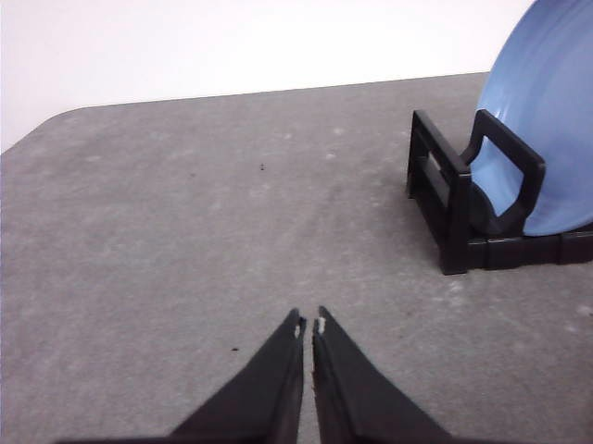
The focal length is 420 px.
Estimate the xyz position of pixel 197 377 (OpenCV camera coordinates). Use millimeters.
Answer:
(-64, 91, 245)

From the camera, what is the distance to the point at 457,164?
0.268 meters

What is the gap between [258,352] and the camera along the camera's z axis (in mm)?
96

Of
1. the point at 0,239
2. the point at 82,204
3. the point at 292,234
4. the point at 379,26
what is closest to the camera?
the point at 292,234

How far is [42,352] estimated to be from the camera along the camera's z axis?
0.270m

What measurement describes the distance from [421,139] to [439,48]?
1.323 ft

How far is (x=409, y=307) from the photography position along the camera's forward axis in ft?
0.911

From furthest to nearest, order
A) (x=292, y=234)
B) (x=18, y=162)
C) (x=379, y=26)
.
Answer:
(x=379, y=26)
(x=18, y=162)
(x=292, y=234)

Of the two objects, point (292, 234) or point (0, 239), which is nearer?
point (292, 234)

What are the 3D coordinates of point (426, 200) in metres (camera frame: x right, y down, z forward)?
(0.099, -0.017, 0.351)

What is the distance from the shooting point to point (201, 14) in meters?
0.637

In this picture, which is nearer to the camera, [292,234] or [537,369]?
[537,369]

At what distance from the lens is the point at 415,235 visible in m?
0.342

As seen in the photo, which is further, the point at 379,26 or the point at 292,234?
the point at 379,26

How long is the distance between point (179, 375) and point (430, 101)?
19.95 inches

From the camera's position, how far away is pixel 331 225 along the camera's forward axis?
364 millimetres

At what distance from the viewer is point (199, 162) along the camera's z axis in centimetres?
49.2

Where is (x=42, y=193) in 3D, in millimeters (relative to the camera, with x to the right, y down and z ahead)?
(-286, -30, 455)

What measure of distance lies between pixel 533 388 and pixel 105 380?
0.239 meters

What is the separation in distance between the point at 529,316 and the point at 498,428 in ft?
0.276

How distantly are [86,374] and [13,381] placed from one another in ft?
0.148

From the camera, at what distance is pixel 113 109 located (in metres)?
0.688

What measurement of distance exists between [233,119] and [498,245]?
424 millimetres
